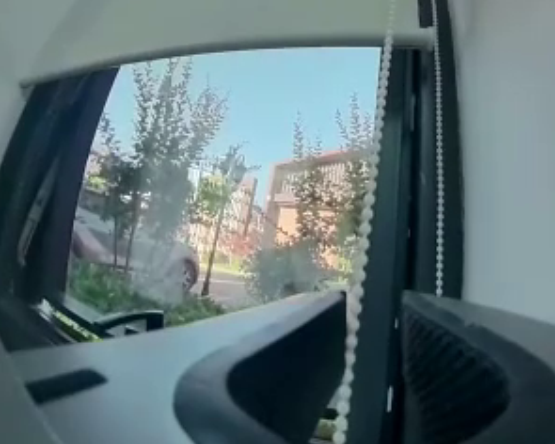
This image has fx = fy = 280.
The range from the camera to point 322,31 is 248 mm.
The estimated depth of point 446,170 from the camera is 191 mm.
The straight-line distance between point 446,170 and point 183,396 is 213 mm.
